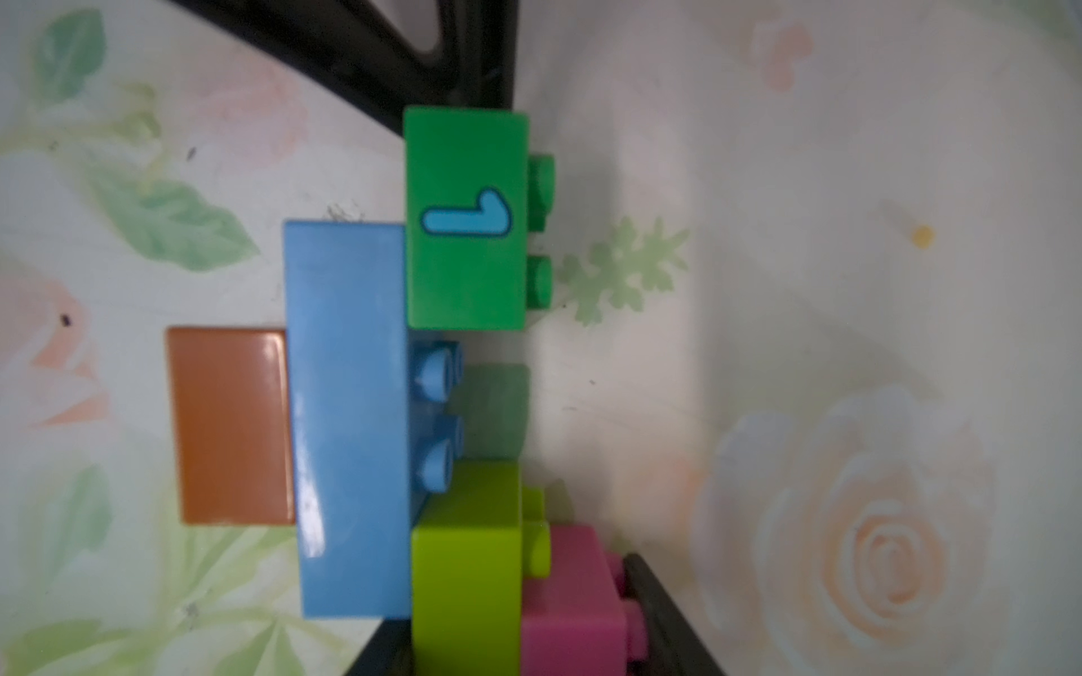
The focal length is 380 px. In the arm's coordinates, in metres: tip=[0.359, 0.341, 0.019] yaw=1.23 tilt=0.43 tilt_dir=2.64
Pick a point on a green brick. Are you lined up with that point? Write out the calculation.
Green brick: pixel (468, 216)
Where the gripper would land: (533, 569)
Error right in the image ~ -0.014 m
Error up in the image ~ 0.075 m
Image right, in the arm's axes = (cos(yaw), sin(yaw)) = (cos(1.23), sin(1.23)) = (0.334, 0.942)
Image up, in the arm's axes = (-sin(yaw), cos(yaw)) = (-0.942, 0.334)
Move = error right * image right + error up * image up = -0.014 * (0.334, 0.942) + 0.075 * (-0.942, 0.334) = (-0.075, 0.012) m
Target = tip + move = (0.359, 0.341) + (-0.075, 0.012) = (0.284, 0.353) m
Length of the move = sqrt((-0.075)**2 + 0.012**2) = 0.076 m
Lined up (within 0.02 m)? 0.076 >= 0.02, so no
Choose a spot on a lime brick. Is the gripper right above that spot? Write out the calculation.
Lime brick: pixel (468, 556)
Where the gripper would land: (533, 569)
Error right in the image ~ -0.015 m
Error up in the image ~ 0.017 m
Image right, in the arm's axes = (cos(yaw), sin(yaw)) = (cos(1.23), sin(1.23)) = (0.334, 0.942)
Image up, in the arm's axes = (-sin(yaw), cos(yaw)) = (-0.942, 0.334)
Move = error right * image right + error up * image up = -0.015 * (0.334, 0.942) + 0.017 * (-0.942, 0.334) = (-0.021, -0.008) m
Target = tip + move = (0.359, 0.341) + (-0.021, -0.008) = (0.338, 0.333) m
Length of the move = sqrt((-0.021)**2 + (-0.008)**2) = 0.022 m
Lined up (within 0.02 m)? 0.022 >= 0.02, so no
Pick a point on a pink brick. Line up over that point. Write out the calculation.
Pink brick: pixel (575, 603)
Where the gripper would land: (533, 569)
Error right in the image ~ 0.007 m
Error up in the image ~ 0.006 m, ignoring height (the point only appears below the landing spot because of the viewpoint)
Image right, in the arm's axes = (cos(yaw), sin(yaw)) = (cos(1.23), sin(1.23)) = (0.334, 0.942)
Image up, in the arm's axes = (-sin(yaw), cos(yaw)) = (-0.942, 0.334)
Move = error right * image right + error up * image up = 0.007 * (0.334, 0.942) + 0.006 * (-0.942, 0.334) = (-0.003, 0.009) m
Target = tip + move = (0.359, 0.341) + (-0.003, 0.009) = (0.356, 0.350) m
Length of the move = sqrt((-0.003)**2 + 0.009**2) = 0.009 m
Lined up before moving (within 0.02 m)? 0.009 < 0.02, so yes
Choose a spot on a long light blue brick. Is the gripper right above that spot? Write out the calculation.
Long light blue brick: pixel (351, 410)
Where the gripper would land: (533, 569)
Error right in the image ~ -0.034 m
Error up in the image ~ 0.042 m
Image right, in the arm's axes = (cos(yaw), sin(yaw)) = (cos(1.23), sin(1.23)) = (0.334, 0.942)
Image up, in the arm's axes = (-sin(yaw), cos(yaw)) = (-0.942, 0.334)
Move = error right * image right + error up * image up = -0.034 * (0.334, 0.942) + 0.042 * (-0.942, 0.334) = (-0.051, -0.018) m
Target = tip + move = (0.359, 0.341) + (-0.051, -0.018) = (0.308, 0.323) m
Length of the move = sqrt((-0.051)**2 + (-0.018)**2) = 0.054 m
Lined up (within 0.02 m)? 0.054 >= 0.02, so no
